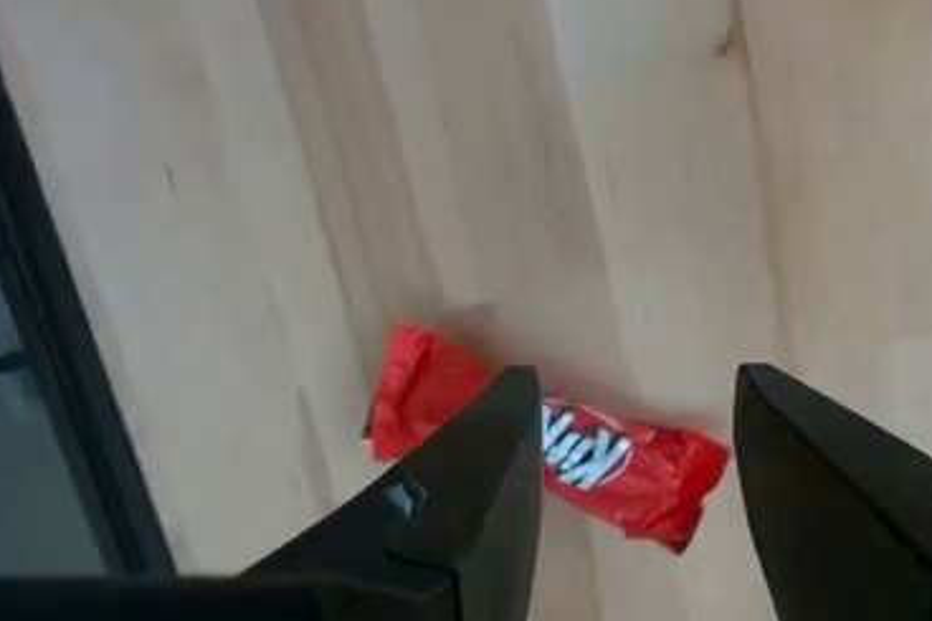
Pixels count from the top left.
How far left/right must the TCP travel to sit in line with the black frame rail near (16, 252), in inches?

6.4 inches to the left

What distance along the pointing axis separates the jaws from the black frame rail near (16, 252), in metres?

0.111 metres

